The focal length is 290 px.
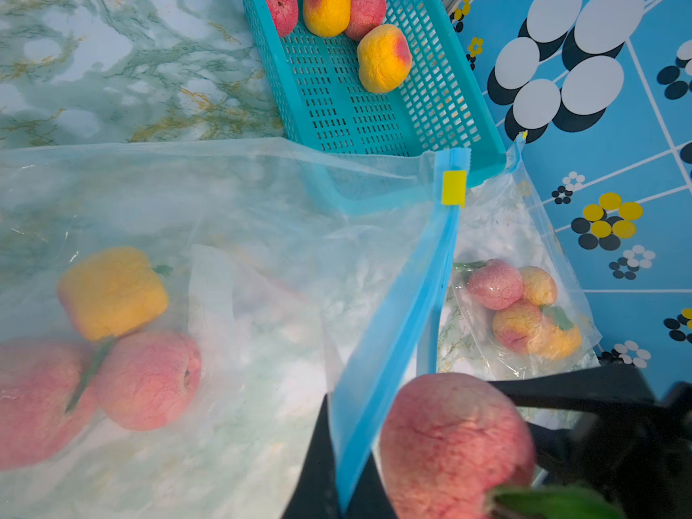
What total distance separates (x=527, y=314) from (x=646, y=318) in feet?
0.997

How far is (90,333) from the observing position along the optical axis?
216 mm

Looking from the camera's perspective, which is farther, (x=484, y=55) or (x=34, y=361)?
(x=484, y=55)

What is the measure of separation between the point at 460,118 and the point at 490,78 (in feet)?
0.915

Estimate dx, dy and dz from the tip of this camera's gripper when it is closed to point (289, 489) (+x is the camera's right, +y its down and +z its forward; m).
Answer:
(-0.050, 0.156, 0.183)

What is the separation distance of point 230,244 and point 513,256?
44.5cm

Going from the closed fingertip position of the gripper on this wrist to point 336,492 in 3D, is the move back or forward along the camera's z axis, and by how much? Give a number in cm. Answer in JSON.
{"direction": "back", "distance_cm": 3.6}

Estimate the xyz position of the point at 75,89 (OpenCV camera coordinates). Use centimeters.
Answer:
(-26.5, -15.5, 26.3)

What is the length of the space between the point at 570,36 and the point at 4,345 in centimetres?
76.4

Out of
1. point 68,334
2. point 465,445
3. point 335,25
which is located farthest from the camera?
point 335,25

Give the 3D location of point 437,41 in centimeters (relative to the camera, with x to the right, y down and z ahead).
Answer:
(12.3, -27.8, 38.7)

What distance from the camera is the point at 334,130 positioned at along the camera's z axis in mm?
383

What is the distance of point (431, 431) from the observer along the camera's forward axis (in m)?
0.115

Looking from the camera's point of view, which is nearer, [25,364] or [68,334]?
[25,364]

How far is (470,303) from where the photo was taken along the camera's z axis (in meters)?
0.422

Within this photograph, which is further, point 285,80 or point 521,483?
point 285,80

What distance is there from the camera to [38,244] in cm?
23.1

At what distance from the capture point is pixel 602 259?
54.0cm

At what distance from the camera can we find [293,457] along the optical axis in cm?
28.7

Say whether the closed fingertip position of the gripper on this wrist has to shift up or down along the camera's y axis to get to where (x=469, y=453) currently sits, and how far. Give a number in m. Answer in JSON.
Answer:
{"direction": "down", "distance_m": 0.019}

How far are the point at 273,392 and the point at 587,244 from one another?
592mm

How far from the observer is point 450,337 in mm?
402

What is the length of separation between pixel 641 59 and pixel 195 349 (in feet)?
2.177

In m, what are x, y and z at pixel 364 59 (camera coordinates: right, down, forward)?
(0.024, -0.253, 0.380)

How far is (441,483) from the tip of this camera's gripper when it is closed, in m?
0.048

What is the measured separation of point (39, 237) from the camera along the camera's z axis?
23.2 centimetres

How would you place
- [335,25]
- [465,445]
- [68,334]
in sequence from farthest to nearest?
1. [335,25]
2. [68,334]
3. [465,445]
